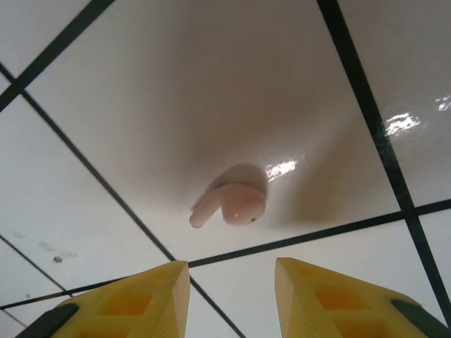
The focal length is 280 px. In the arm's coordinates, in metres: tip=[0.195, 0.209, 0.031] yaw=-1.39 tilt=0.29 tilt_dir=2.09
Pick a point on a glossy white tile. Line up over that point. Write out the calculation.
Glossy white tile: at (175, 84)
Spot straight below the gripper: (245, 230)
Offset right in the image ≈ -0.022 m
Offset up in the image ≈ 0.057 m
Image right, in the arm's axes = (cos(yaw), sin(yaw)) = (cos(-1.39), sin(-1.39)) = (0.180, -0.984)
Image up, in the arm's axes = (-sin(yaw), cos(yaw)) = (0.984, 0.180)
Move = offset right * image right + offset up * image up = -0.022 * (0.180, -0.984) + 0.057 * (0.984, 0.180) = (0.052, 0.032) m
Target = tip + move = (0.195, 0.209) + (0.052, 0.032) = (0.247, 0.241) m
Length of the move = sqrt(0.052^2 + 0.032^2) = 0.061 m
Lined up to begin with (within 0.02 m)? 0.061 >= 0.02, so no
